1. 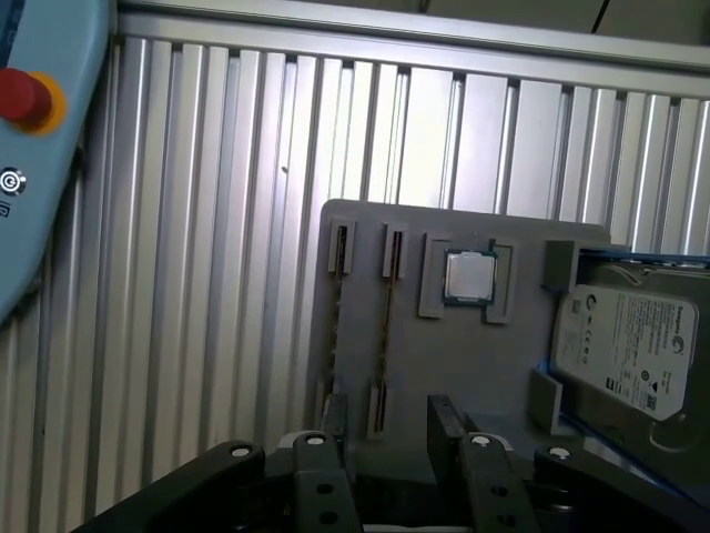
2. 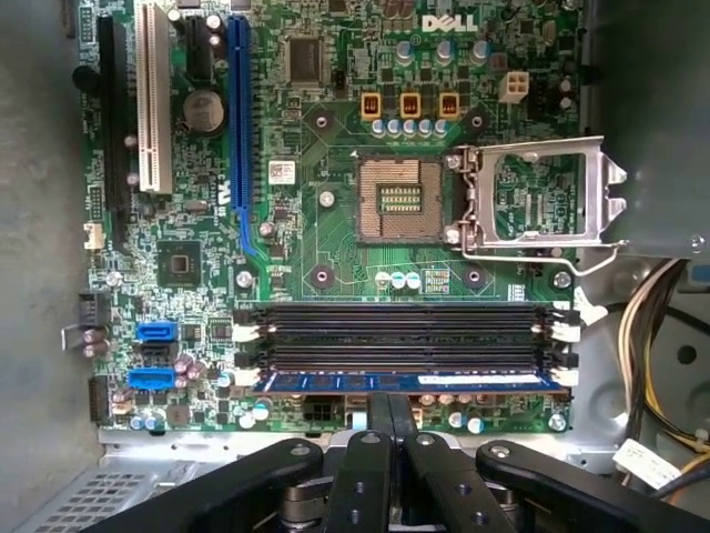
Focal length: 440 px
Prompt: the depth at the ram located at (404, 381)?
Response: 19.6 cm

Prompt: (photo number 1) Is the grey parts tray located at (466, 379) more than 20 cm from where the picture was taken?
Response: Yes

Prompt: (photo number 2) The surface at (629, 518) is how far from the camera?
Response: 8.0 cm

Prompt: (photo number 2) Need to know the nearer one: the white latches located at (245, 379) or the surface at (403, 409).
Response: The surface at (403, 409)

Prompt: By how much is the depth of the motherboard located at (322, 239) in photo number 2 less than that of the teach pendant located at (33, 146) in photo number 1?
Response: 4.3 cm

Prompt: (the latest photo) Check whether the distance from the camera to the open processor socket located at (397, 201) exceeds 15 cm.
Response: Yes

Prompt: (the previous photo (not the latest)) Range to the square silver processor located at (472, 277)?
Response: 29.4 cm

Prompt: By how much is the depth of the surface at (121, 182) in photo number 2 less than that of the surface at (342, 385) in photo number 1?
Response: 9.7 cm

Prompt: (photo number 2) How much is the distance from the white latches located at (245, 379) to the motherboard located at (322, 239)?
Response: 7.6 cm

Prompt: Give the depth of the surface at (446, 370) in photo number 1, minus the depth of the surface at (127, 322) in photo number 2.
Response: 8.7 cm

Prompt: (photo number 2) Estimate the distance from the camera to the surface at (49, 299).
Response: 19.8 cm

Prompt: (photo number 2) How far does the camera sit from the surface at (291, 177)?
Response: 21.5 cm

